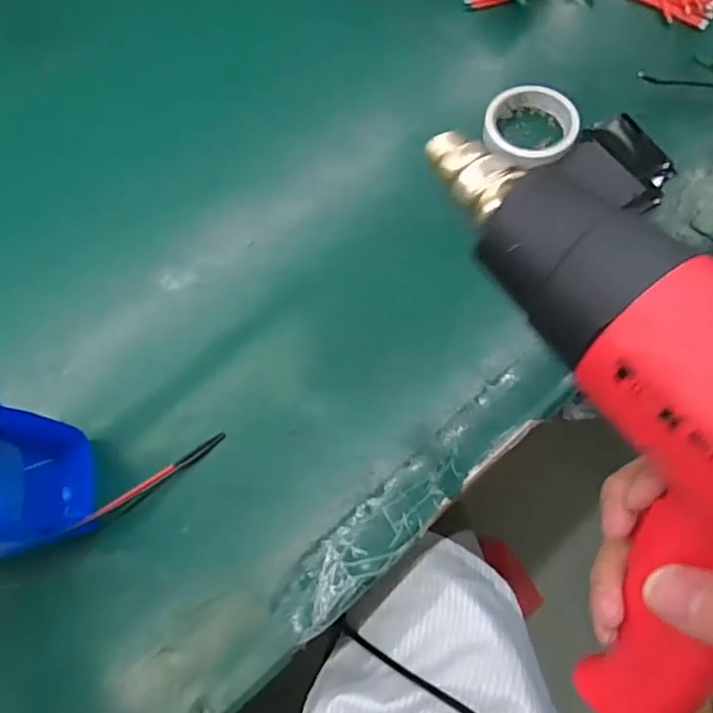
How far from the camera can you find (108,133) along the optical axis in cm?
71.5

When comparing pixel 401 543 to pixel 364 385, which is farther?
pixel 364 385

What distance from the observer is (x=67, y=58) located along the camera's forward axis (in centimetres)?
69.6

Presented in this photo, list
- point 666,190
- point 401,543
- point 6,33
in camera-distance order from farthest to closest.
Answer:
1. point 6,33
2. point 666,190
3. point 401,543

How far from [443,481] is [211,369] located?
0.405m

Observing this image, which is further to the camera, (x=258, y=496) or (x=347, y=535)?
(x=258, y=496)

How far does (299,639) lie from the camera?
1.464 feet

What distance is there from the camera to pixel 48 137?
2.269ft

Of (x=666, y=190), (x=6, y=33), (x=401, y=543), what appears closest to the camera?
(x=401, y=543)

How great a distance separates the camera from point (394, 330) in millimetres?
789

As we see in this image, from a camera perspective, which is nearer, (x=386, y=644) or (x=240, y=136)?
(x=386, y=644)

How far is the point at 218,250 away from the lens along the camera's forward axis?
30.69 inches

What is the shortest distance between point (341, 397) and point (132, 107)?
0.445 metres

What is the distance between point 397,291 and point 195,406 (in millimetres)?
306

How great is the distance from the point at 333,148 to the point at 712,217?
434 millimetres

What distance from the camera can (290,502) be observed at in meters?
0.791

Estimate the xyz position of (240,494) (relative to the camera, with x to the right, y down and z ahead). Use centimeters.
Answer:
(-15.5, 18.3, 78.4)

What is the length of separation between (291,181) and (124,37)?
259 mm

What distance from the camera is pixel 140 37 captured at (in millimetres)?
722

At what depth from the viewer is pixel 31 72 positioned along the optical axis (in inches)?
26.89

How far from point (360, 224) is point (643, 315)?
1.953ft

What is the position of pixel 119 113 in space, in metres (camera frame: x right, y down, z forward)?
(-0.286, -0.293, 0.713)

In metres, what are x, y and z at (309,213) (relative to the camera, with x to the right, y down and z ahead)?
(-0.061, -0.188, 0.774)
